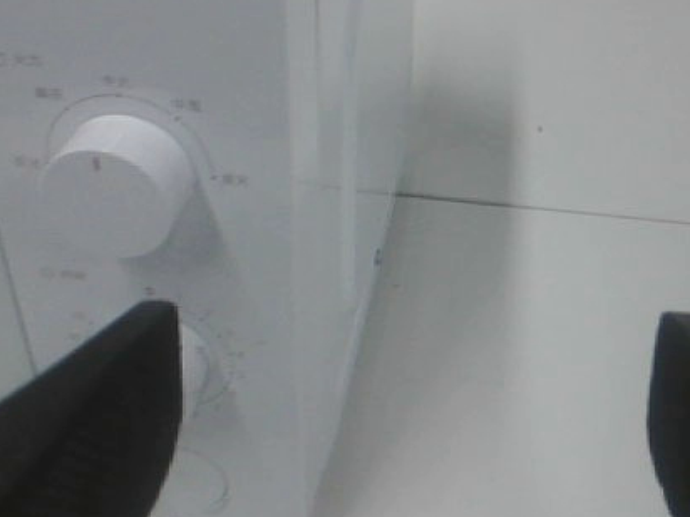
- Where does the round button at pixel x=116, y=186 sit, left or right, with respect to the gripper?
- Left, I think.
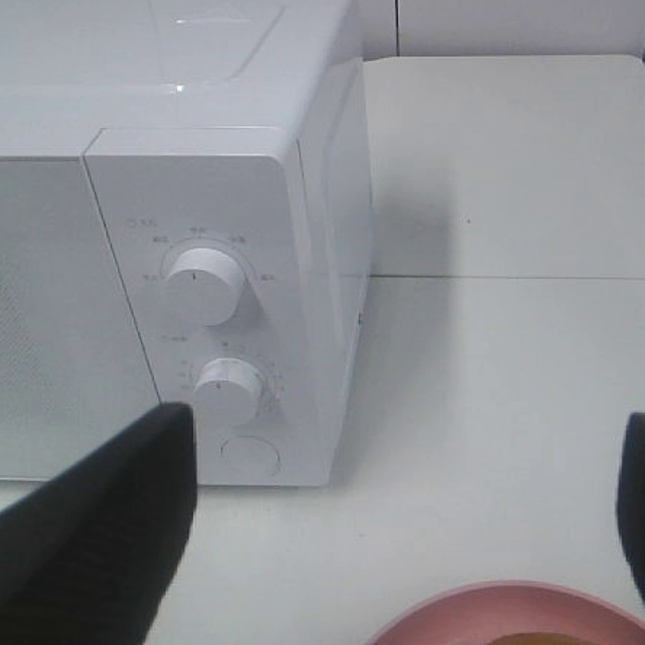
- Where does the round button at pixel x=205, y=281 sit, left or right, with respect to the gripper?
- Left, I think.
